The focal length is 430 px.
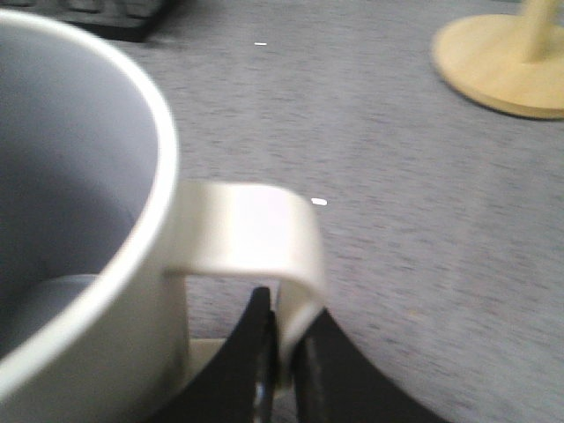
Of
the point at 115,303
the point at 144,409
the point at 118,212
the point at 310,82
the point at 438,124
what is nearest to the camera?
the point at 115,303

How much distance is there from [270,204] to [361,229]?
0.524 feet

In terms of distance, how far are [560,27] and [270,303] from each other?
1.255 feet

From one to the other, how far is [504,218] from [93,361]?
9.15 inches

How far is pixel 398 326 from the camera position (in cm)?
19.8

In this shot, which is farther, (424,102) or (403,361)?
(424,102)

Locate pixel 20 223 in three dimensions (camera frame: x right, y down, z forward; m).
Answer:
(-0.079, 0.007, 0.134)

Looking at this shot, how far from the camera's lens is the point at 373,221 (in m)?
0.240

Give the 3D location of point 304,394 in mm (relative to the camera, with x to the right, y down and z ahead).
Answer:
(4, 31, 69)

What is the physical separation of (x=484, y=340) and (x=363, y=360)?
0.462 ft

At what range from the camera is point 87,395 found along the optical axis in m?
0.065

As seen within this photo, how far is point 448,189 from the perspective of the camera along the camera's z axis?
0.839 feet

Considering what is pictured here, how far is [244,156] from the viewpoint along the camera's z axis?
282 mm

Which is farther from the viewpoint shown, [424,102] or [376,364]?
[424,102]

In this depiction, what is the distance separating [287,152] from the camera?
283 mm

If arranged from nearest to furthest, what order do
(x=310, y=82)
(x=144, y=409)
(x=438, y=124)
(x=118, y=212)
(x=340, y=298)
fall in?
(x=144, y=409)
(x=118, y=212)
(x=340, y=298)
(x=438, y=124)
(x=310, y=82)

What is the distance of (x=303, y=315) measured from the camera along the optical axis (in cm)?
9.1

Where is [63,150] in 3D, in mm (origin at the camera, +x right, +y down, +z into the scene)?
(-56, -13, 115)

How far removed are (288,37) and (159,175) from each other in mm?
354

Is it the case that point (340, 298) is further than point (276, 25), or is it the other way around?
point (276, 25)

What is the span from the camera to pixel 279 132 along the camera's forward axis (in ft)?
0.978

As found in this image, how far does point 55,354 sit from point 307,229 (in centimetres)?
4.6

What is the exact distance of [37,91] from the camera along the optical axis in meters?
0.101
